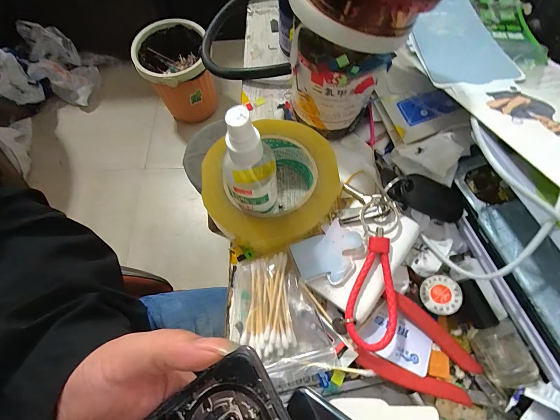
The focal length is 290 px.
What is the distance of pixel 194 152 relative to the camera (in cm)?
82.2

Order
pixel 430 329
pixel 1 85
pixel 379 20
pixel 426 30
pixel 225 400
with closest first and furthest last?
pixel 225 400 → pixel 379 20 → pixel 430 329 → pixel 426 30 → pixel 1 85

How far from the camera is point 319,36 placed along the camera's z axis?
0.699 ft

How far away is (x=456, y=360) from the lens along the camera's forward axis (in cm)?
22.6

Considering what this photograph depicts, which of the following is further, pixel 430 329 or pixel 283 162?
pixel 283 162

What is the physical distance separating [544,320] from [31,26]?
163.6cm

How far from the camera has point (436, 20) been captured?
1.037 ft

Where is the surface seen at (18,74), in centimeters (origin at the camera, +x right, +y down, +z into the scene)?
(-103.6, -53.7, 115.4)

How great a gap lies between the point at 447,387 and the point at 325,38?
0.911 feet

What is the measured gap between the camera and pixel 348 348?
0.748ft

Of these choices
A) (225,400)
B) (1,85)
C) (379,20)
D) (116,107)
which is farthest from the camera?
(116,107)

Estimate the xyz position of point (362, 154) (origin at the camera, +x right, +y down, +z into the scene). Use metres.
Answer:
(0.087, -0.059, 0.305)

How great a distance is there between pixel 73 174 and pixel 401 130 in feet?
4.418

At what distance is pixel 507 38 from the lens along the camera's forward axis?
0.302 meters

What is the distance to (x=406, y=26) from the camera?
212mm

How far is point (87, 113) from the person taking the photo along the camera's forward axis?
1.283 metres

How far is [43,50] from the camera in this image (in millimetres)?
1146

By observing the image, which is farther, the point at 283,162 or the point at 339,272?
the point at 283,162

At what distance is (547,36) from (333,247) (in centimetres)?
32.4

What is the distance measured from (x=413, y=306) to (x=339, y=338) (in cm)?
6.7

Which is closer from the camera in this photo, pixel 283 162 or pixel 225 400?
pixel 225 400

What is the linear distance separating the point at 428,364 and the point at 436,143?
0.184 m

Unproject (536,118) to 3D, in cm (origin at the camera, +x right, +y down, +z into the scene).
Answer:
(19.3, -6.9, 21.7)
